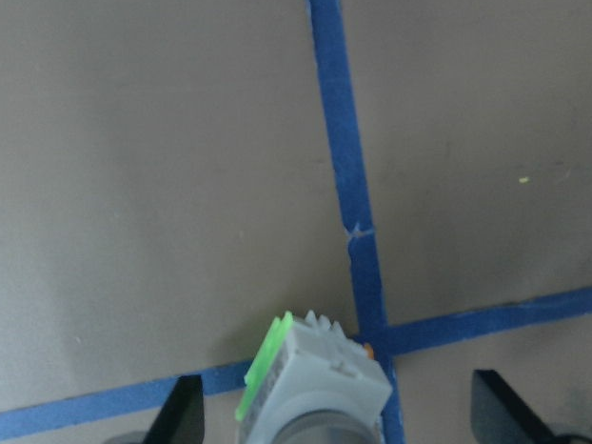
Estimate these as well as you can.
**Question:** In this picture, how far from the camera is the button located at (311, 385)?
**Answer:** 12 cm.

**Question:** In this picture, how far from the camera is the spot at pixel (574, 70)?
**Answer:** 14 cm.

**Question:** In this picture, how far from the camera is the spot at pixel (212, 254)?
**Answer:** 14 cm.

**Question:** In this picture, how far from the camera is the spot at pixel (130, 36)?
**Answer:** 13 cm.

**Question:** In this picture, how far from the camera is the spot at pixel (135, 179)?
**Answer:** 13 cm.

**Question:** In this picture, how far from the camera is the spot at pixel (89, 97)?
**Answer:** 13 cm.

